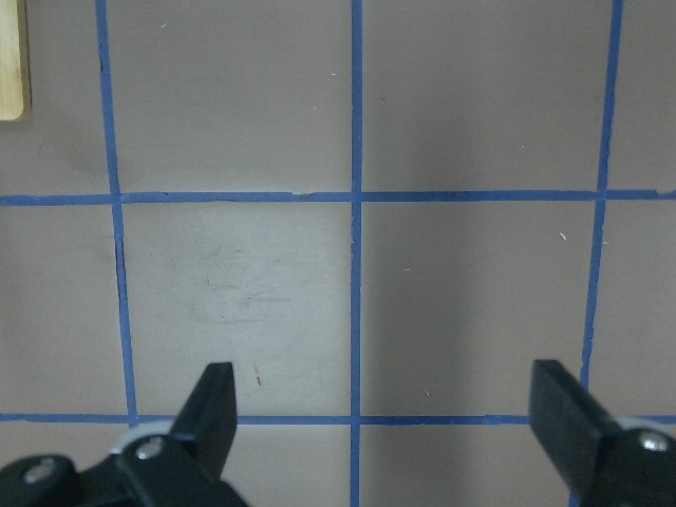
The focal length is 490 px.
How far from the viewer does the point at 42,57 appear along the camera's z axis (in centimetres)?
45.7

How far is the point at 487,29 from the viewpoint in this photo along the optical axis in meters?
0.452

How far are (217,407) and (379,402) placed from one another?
0.412 metres

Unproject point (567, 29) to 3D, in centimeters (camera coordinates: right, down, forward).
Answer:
(21.0, -21.0, 45.2)

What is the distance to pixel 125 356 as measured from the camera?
1.647 ft

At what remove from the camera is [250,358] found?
501mm

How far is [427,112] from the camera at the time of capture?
463 mm

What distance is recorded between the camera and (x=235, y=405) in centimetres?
13.5

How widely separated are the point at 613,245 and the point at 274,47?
382 millimetres

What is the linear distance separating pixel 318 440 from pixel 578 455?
0.436 meters

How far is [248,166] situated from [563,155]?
30.3cm

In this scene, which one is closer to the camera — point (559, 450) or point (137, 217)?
point (559, 450)

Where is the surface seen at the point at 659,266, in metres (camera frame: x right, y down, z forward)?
(0.320, 0.011, 0.490)

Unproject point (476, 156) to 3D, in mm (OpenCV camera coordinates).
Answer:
(130, -95, 470)

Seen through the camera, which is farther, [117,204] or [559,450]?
[117,204]

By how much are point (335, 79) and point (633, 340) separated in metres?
0.395

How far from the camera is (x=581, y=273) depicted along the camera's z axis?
49.0 cm

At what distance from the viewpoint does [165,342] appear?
1.640 ft

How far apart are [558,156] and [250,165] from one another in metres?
0.296

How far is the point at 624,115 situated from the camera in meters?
0.465

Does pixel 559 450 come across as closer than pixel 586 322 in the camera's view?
Yes
